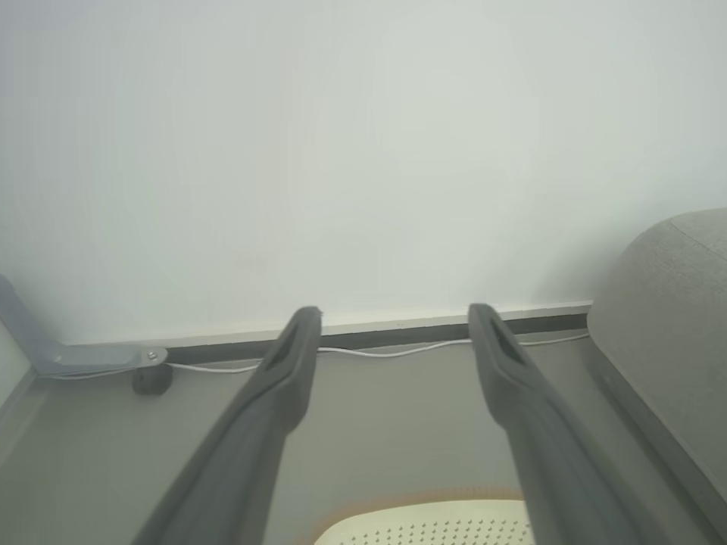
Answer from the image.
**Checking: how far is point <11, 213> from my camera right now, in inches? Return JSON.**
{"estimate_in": 21.8}

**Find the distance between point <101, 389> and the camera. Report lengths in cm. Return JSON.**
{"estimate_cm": 69.5}

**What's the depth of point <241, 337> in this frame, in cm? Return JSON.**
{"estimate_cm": 71.3}

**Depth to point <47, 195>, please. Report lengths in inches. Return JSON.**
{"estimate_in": 21.5}

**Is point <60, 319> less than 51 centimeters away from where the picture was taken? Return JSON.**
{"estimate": false}

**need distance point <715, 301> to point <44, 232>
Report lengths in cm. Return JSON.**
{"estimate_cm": 90.2}

